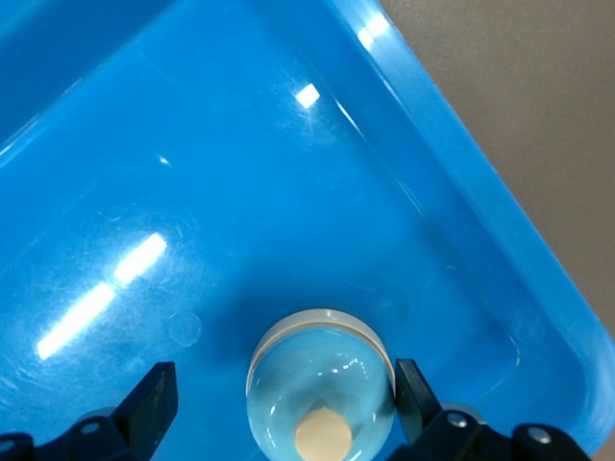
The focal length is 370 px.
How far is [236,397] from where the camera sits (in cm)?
17.1

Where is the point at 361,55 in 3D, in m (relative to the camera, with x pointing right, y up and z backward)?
(0.018, 0.062, -0.129)

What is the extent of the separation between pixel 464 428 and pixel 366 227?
8.5 centimetres

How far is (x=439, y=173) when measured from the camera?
136 mm

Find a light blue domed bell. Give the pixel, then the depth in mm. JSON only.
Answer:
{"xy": [322, 389], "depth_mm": 135}

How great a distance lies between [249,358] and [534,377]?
0.12 m

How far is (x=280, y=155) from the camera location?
0.518ft

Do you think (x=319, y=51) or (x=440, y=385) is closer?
(x=319, y=51)

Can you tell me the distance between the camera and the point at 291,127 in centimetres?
15.7

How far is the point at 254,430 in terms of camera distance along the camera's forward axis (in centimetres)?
14.6

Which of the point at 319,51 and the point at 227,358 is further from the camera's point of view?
the point at 227,358

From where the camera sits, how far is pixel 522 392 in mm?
155

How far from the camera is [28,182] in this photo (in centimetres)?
15.7

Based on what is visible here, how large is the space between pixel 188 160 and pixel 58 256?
0.236ft

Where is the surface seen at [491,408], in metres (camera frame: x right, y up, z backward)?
(0.078, -0.076, -0.159)

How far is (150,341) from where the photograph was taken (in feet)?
0.55

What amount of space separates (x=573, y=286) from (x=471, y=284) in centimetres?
3.8
